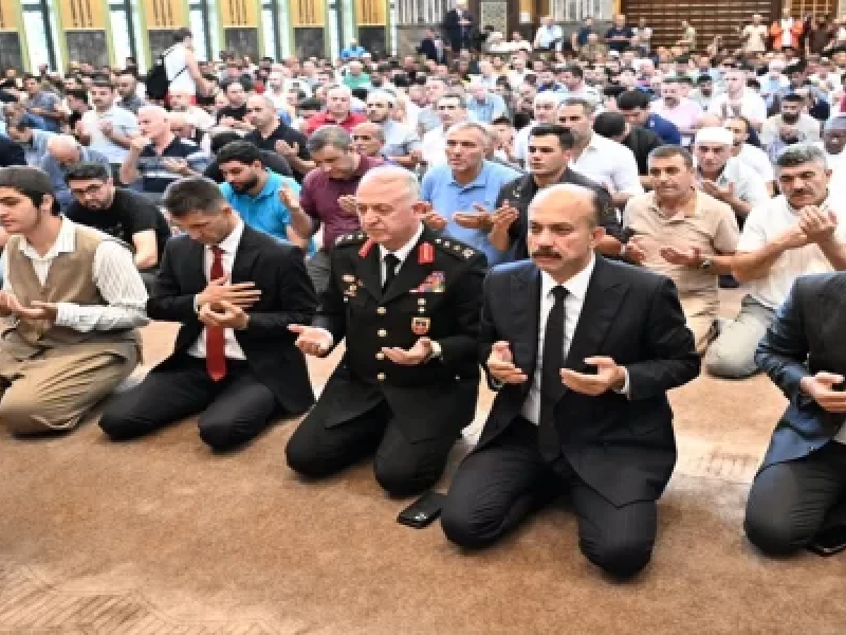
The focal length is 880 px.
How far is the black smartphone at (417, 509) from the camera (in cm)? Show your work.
Edges: (404, 525), (444, 494)
Actual span across the line of sight ≈ 18.1 cm
Span in pixels = √((444 - 404)² + (525 - 494)²) = 51 px
Depth = focal length × actual span / span in pixels = 880 × 18.1 / 51 = 312.3 cm
